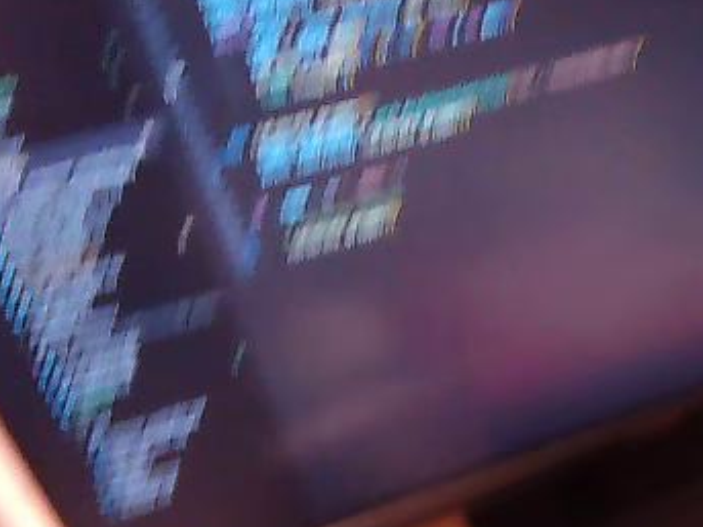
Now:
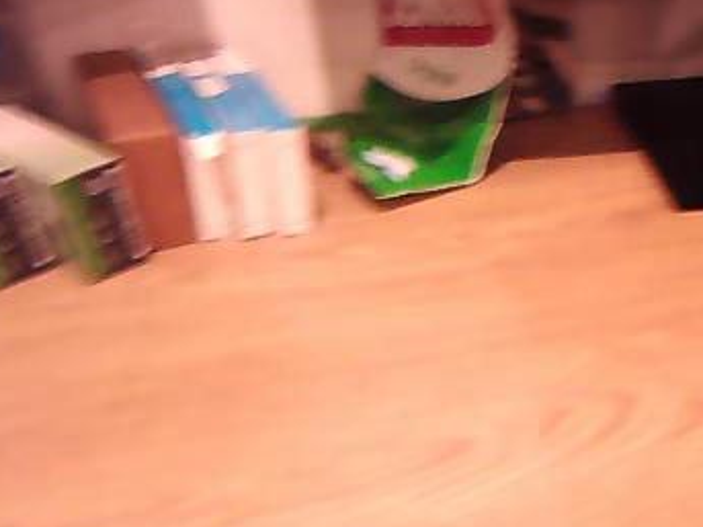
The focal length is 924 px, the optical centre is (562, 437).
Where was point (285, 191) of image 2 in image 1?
out of view
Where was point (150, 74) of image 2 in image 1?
out of view
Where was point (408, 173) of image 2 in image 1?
out of view
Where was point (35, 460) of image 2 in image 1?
out of view
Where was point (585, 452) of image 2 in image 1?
out of view
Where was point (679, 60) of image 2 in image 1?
hidden
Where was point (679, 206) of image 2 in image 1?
out of view
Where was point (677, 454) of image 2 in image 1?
out of view
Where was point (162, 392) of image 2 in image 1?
out of view
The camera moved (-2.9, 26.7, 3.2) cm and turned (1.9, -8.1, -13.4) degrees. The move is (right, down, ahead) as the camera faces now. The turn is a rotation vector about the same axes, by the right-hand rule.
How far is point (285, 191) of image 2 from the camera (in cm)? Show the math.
Same point in image 1: out of view, so can't triangulate
Depth by eye ≈ 44.6 cm
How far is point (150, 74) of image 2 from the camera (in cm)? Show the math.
Same point in image 1: out of view, so can't triangulate
Depth by eye ≈ 48.5 cm
